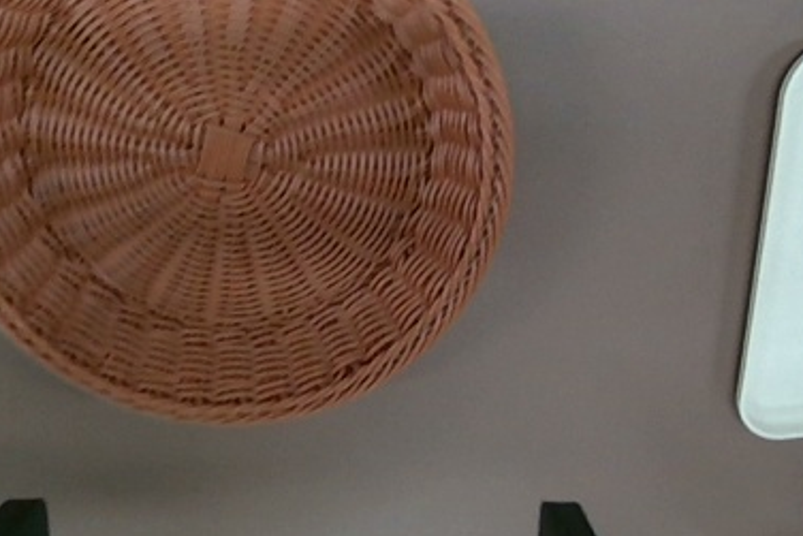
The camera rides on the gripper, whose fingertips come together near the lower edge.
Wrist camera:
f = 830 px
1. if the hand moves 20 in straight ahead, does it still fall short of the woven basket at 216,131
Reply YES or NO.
NO
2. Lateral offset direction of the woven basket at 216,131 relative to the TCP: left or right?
Left
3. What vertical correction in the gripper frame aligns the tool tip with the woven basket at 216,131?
Up by 2.6 in
